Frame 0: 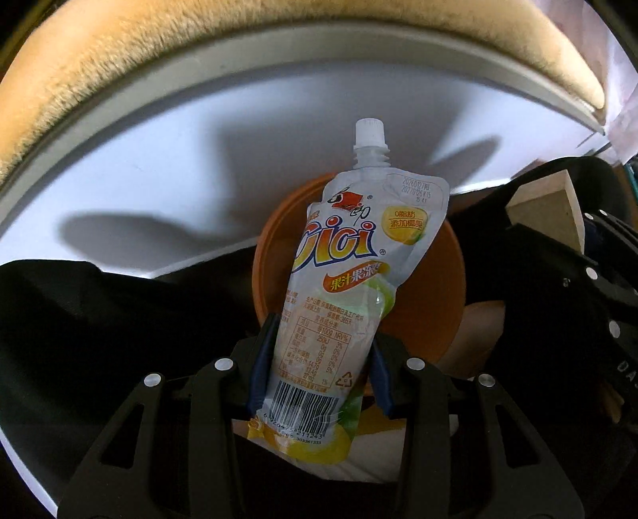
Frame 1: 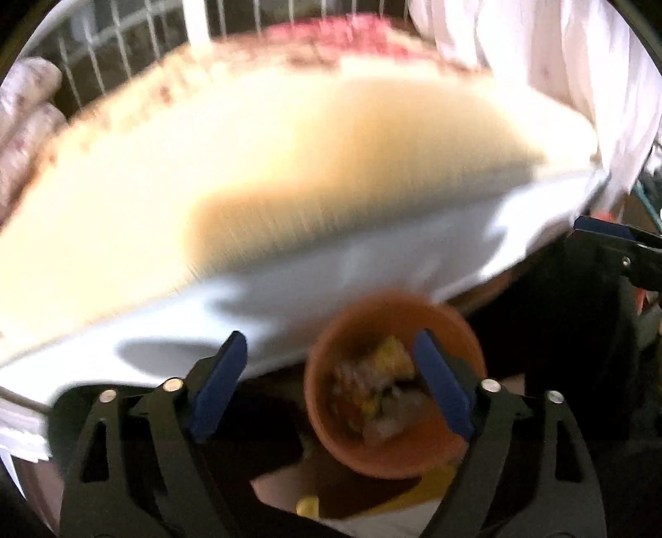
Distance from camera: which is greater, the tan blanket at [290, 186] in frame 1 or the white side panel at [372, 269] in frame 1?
white side panel

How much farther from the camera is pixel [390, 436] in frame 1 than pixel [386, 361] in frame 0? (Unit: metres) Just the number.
0.293

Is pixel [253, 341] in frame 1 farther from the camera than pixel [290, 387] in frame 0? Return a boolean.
True

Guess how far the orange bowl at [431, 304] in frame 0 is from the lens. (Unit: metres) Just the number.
0.297

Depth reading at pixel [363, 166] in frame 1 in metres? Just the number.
0.126

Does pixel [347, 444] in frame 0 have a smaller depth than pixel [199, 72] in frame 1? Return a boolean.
True

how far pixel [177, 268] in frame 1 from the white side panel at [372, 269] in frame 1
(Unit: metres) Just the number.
0.214

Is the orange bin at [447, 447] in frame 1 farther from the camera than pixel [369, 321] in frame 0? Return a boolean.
True

